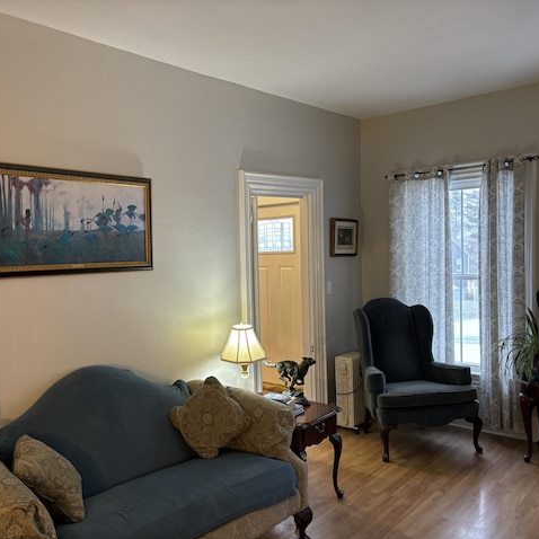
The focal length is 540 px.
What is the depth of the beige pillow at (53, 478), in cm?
217.2
